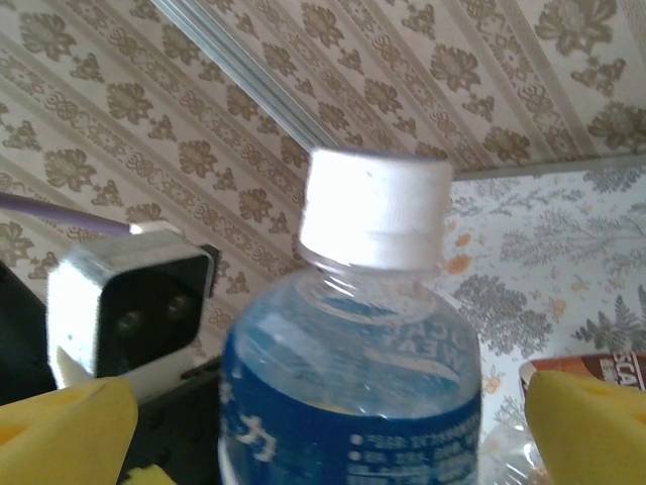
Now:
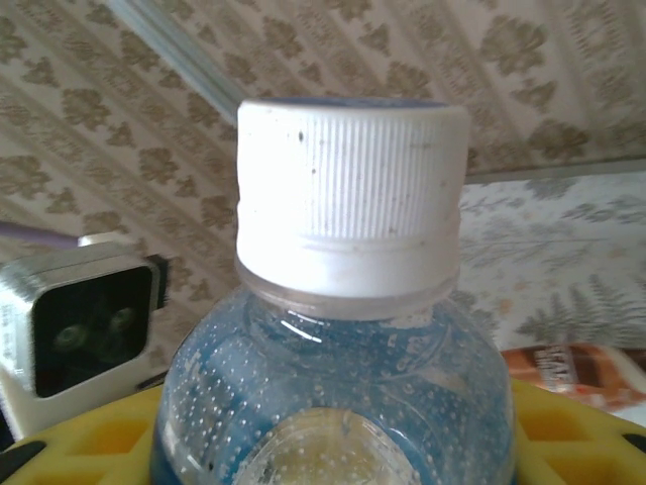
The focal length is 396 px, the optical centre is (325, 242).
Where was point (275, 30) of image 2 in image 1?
[314, 16]
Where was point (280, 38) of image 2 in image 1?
[319, 25]
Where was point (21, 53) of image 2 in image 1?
[70, 49]
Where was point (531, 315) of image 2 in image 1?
[590, 319]
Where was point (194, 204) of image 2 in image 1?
[232, 197]
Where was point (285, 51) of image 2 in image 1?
[324, 38]
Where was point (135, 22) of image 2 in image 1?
[176, 16]
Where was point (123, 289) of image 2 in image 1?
moved
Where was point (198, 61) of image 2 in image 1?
[237, 52]
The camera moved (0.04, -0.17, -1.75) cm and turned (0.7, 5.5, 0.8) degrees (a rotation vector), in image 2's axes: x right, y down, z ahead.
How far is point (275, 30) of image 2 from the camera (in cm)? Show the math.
Match in image 1: (314, 16)
Lens distortion: small
Corrected for the turn = (314, 16) rotated by (-0.7, -5.5, -0.8) degrees = (273, 21)
Disparity in y = 21 - 30 = -9 px, too small to triangulate
Estimated depth ≈ 55.4 cm
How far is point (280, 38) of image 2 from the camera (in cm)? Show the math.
Match in image 1: (319, 25)
Lens distortion: small
Corrected for the turn = (319, 25) rotated by (-0.7, -5.5, -0.8) degrees = (278, 30)
Disparity in y = 30 - 38 = -8 px, too small to triangulate
Estimated depth ≈ 56.3 cm
